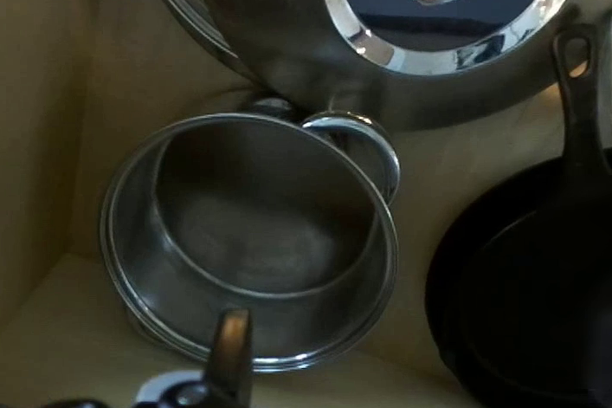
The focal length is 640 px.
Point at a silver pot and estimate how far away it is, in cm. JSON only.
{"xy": [262, 216], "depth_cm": 53.6}
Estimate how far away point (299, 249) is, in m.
0.544
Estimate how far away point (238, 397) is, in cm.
12.8
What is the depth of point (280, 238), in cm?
54.3
